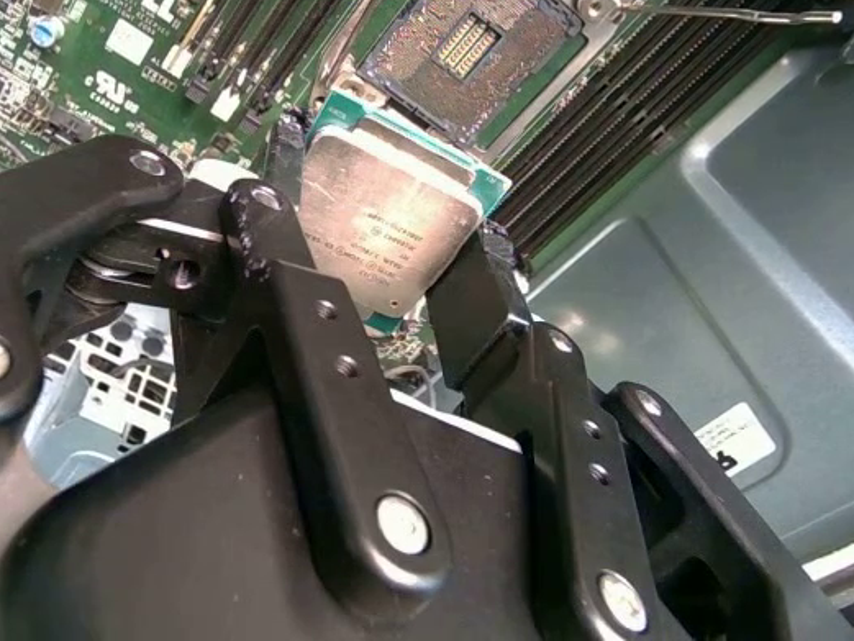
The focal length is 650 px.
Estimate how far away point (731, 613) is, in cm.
8.6
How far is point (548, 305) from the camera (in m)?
0.266
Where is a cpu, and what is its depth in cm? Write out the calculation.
Pixel: (379, 205)
Edge pixels: (302, 170), (450, 261)
Size in the image = sqrt((450 - 302)^2 + (261 - 170)^2) = 174 px
True size ≈ 4.1 cm
Distance = focal length * true size / size in the image = 650 * 4.1 / 174 = 15.3 cm
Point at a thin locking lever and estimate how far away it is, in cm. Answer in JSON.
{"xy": [753, 13], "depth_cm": 20.4}
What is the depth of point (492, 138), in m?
0.242
